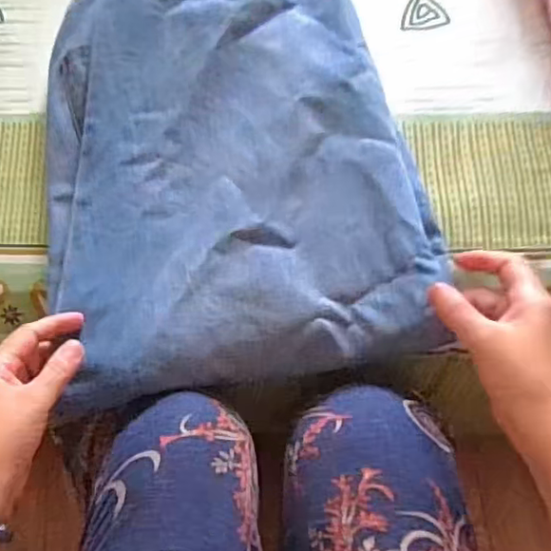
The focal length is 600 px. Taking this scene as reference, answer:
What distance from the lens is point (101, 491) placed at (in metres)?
0.430

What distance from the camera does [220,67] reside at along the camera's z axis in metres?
0.535

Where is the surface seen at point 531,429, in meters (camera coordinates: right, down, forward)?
(0.165, 0.106, 0.431)

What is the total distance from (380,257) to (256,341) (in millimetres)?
124

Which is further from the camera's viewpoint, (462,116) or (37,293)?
(462,116)

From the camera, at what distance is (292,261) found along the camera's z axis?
1.651ft

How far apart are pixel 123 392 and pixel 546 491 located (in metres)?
0.301

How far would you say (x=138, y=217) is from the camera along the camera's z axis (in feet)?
1.611

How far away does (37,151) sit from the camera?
21.39 inches

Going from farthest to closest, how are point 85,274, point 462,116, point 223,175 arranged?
point 462,116, point 223,175, point 85,274

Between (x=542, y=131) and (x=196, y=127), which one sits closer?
(x=196, y=127)

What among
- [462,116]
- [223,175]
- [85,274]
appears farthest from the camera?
[462,116]

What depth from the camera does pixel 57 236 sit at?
0.486m

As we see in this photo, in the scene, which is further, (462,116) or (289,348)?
(462,116)

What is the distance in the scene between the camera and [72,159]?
20.03 inches

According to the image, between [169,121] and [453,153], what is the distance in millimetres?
265

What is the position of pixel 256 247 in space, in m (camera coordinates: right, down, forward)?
(-0.019, -0.021, 0.499)

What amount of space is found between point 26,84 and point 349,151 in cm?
31.4

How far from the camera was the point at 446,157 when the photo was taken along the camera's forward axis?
1.980ft

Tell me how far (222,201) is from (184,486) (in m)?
0.231

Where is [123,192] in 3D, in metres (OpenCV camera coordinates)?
(-0.130, -0.068, 0.494)

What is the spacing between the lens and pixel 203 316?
473 mm

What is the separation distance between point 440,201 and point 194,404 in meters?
0.289
